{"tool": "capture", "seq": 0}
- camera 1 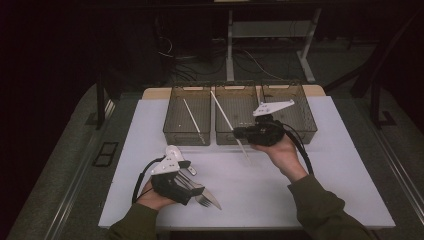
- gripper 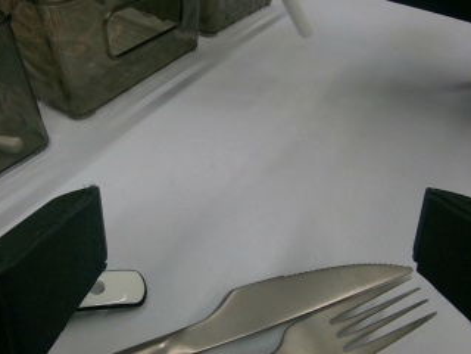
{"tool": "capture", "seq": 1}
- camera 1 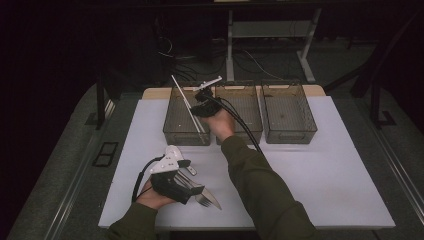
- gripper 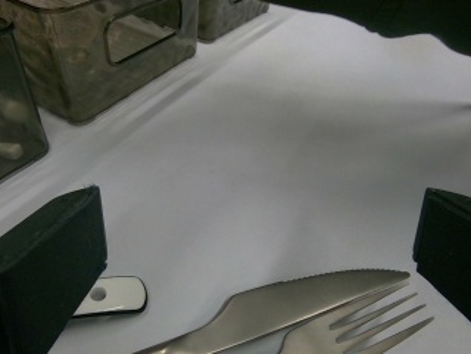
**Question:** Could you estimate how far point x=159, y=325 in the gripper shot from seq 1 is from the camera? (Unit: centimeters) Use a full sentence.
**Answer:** Point x=159, y=325 in the gripper shot from seq 1 sits 13.7 centimetres from the camera.

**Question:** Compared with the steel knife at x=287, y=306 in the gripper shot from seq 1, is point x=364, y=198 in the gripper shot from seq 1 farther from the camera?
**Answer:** yes

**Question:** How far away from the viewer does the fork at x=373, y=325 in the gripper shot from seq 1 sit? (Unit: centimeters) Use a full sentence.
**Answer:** The estimated depth of the fork at x=373, y=325 in the gripper shot from seq 1 from the camera is 14.9 centimetres.

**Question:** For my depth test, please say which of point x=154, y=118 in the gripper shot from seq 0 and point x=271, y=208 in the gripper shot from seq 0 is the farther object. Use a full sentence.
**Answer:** Ranking point x=154, y=118 in the gripper shot from seq 0 and point x=271, y=208 in the gripper shot from seq 0 by depth, the farther comes out as point x=154, y=118 in the gripper shot from seq 0.

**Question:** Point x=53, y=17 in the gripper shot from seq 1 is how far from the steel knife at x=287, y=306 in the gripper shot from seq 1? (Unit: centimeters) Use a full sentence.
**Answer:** The Euclidean distance from the steel knife at x=287, y=306 in the gripper shot from seq 1 to point x=53, y=17 in the gripper shot from seq 1 measures 18.9 centimetres.

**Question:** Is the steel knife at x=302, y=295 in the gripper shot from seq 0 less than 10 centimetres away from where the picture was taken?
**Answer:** no

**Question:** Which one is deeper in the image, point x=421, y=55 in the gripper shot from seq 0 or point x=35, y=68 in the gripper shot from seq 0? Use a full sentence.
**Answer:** Ranking point x=35, y=68 in the gripper shot from seq 0 and point x=421, y=55 in the gripper shot from seq 0 by depth, the farther comes out as point x=421, y=55 in the gripper shot from seq 0.

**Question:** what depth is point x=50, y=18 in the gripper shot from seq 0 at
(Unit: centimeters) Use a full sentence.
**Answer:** Point x=50, y=18 in the gripper shot from seq 0 is at a depth of 16.7 centimetres.

